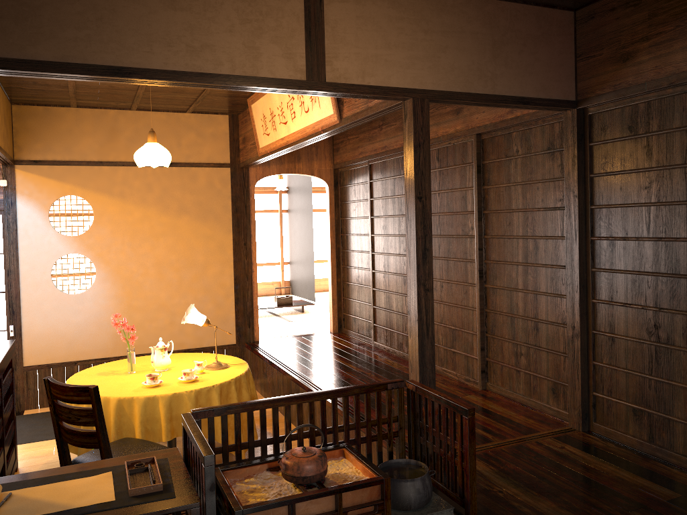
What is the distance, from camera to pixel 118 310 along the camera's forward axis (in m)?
6.27

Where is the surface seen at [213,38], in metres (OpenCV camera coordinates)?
(-0.60, -0.94, 2.77)

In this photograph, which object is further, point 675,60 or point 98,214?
point 98,214

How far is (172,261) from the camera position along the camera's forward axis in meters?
6.48

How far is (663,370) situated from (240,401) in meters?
2.75

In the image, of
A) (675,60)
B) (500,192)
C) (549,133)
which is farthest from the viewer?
(500,192)

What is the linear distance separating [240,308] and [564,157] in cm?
418

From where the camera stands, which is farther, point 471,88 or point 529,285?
point 529,285

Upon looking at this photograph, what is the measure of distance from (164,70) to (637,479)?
3.05 metres

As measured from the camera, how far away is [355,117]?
3858mm

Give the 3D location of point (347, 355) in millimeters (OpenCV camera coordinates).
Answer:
(44, 1166, 6005)

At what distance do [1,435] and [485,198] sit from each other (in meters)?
3.75

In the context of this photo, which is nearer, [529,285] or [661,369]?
[661,369]

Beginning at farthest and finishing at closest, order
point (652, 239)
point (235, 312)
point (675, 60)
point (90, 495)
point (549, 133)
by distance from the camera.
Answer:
point (235, 312) → point (549, 133) → point (652, 239) → point (675, 60) → point (90, 495)

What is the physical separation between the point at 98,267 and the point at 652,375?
5.17 m

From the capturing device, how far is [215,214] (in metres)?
6.66

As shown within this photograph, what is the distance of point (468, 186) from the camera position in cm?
474

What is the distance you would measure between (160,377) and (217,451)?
5.61ft

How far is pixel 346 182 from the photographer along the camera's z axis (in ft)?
23.1

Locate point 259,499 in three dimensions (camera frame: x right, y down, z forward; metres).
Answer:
(-0.33, 1.02, 2.35)

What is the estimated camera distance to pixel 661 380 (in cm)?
323

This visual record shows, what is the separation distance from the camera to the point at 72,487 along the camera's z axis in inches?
91.0

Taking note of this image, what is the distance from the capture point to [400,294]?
19.1 feet
